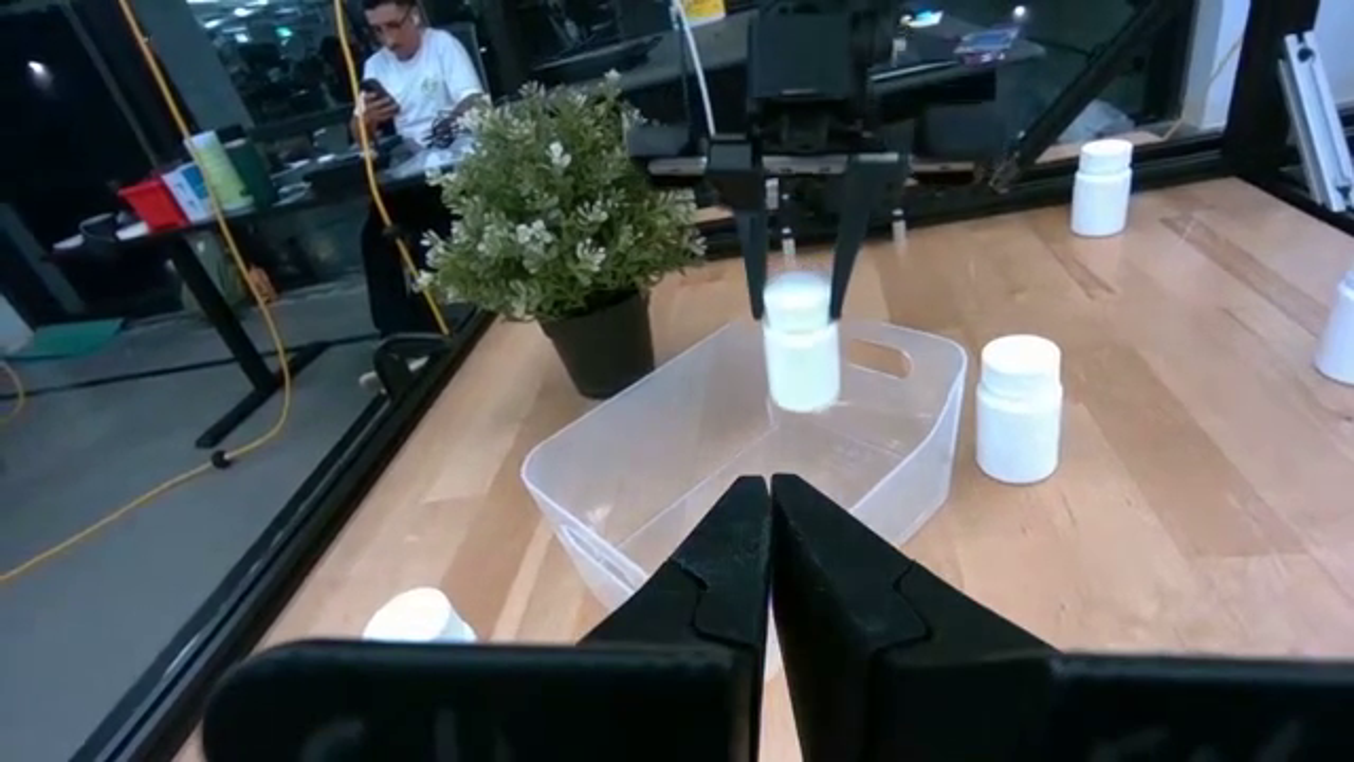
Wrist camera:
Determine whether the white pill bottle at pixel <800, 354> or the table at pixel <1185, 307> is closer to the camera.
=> The white pill bottle
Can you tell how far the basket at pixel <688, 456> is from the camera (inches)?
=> 16.6 in
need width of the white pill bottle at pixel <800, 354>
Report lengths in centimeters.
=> 3.9 cm
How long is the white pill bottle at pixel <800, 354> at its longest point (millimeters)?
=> 78 mm
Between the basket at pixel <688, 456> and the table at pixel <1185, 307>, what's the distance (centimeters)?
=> 35.1 cm
